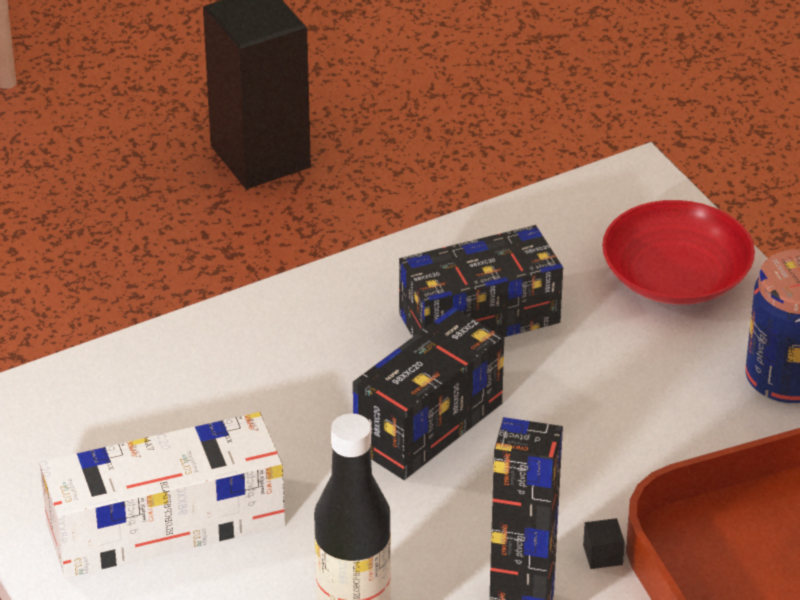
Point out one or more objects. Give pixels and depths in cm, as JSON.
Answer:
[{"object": "bottle", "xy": [352, 521], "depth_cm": 218.2}]

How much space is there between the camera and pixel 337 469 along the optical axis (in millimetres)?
2164

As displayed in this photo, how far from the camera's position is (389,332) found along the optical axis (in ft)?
8.449

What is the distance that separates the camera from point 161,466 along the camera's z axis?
2338 millimetres

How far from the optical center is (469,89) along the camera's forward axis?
4.199m

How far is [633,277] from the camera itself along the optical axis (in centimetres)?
262.4

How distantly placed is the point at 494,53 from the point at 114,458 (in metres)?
2.023

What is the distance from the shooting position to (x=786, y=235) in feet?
12.946

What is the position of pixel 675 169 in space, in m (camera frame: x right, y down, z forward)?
(0.269, -0.127, 2.754)

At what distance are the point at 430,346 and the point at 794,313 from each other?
315 millimetres

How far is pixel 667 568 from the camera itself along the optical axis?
235.0 centimetres

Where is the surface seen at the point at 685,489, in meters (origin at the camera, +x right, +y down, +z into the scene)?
(0.243, 0.161, 2.403)

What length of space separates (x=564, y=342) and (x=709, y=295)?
13.8 cm

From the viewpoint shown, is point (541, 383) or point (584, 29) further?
point (584, 29)

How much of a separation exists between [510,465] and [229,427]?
293 mm

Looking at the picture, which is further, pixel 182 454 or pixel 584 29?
pixel 584 29

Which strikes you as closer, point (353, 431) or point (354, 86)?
point (353, 431)

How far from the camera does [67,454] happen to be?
2.456 metres
